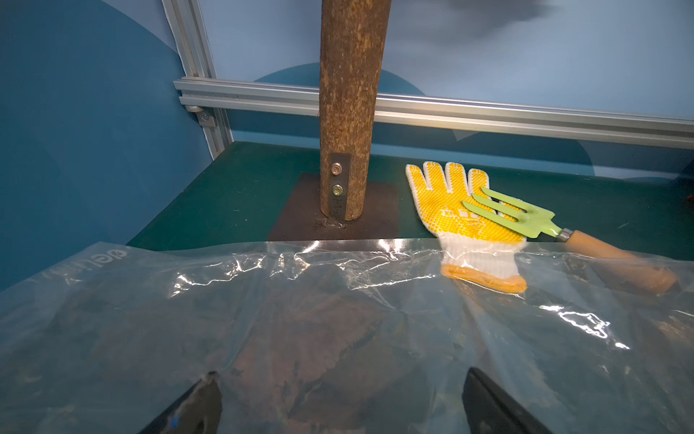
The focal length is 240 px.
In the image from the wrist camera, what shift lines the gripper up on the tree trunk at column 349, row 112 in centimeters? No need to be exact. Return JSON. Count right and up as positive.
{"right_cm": 0, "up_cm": 7}
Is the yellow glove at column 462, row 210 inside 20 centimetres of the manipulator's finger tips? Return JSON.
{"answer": false}
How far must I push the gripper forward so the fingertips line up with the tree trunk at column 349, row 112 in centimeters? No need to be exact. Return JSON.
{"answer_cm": 16}
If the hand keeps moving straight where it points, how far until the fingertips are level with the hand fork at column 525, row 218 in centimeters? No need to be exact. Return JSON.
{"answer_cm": 18}
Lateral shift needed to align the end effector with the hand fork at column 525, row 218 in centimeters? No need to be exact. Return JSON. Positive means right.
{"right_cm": 21}
